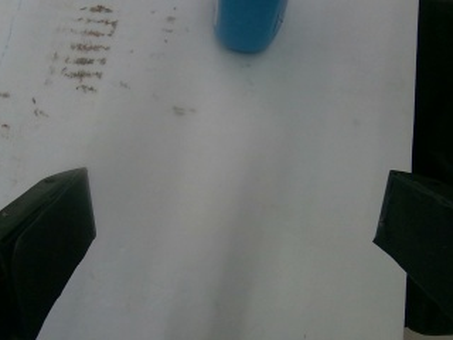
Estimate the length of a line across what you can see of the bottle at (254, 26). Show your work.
Actual size: about 4.3 cm
Edge pixels: (215, 26), (279, 26)
Size in pixels = 279 - 215 = 64 px
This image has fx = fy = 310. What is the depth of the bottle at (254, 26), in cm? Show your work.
Distance = focal length * actual size / size in pixels = 310 * 4.3 / 64 = 20.8 cm
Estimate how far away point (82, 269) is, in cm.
19.0
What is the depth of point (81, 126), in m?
0.212
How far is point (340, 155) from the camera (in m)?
0.208
